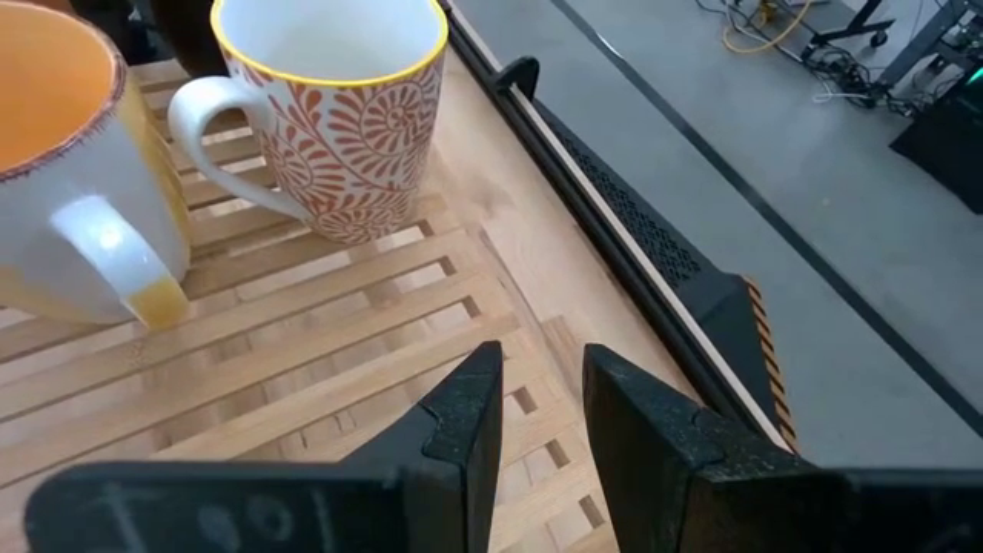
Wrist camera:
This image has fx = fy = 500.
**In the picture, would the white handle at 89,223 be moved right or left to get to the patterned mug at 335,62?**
Right.

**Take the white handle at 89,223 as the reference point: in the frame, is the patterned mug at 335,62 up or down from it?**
Up.

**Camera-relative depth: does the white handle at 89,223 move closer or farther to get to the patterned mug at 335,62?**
Farther.

